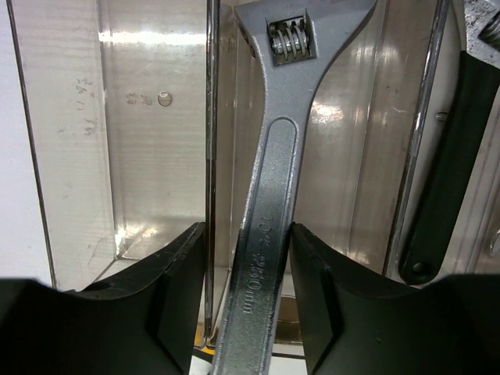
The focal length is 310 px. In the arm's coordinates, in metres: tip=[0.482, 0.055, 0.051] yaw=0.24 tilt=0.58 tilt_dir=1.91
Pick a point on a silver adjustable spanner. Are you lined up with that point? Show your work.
Silver adjustable spanner: pixel (270, 194)
Spot straight below the gripper: (247, 229)
Gap right in the picture ≈ 0.010 m
Gap up in the picture ≈ 0.021 m
Picture right, in the arm's axes = (cos(yaw), sin(yaw)) = (cos(0.24), sin(0.24)) = (0.971, 0.238)
Picture up, in the arm's axes = (-sin(yaw), cos(yaw)) = (-0.238, 0.971)
Move = gap right × picture right + gap up × picture up = 0.010 × (0.971, 0.238) + 0.021 × (-0.238, 0.971) = (0.005, 0.023) m
New position = tip + move = (0.482, 0.055) + (0.005, 0.023) = (0.487, 0.078) m
Distance to move = √(0.005² + 0.023²) = 0.024 m
Lined up (within 0.02 m)? 0.024 ≥ 0.02, so no
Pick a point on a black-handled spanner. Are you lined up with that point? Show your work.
Black-handled spanner: pixel (441, 180)
Spot straight below the gripper: (247, 229)
Gap right in the picture ≈ 0.107 m
Gap up in the picture ≈ 0.016 m
Picture right, in the arm's axes = (cos(yaw), sin(yaw)) = (cos(0.24), sin(0.24)) = (0.971, 0.238)
Picture up, in the arm's axes = (-sin(yaw), cos(yaw)) = (-0.238, 0.971)
Move = gap right × picture right + gap up × picture up = 0.107 × (0.971, 0.238) + 0.016 × (-0.238, 0.971) = (0.100, 0.041) m
New position = tip + move = (0.482, 0.055) + (0.100, 0.041) = (0.582, 0.096) m
Distance to move = √(0.100² + 0.041²) = 0.108 m
Lined up (within 0.02 m)? 0.108 ≥ 0.02, so no
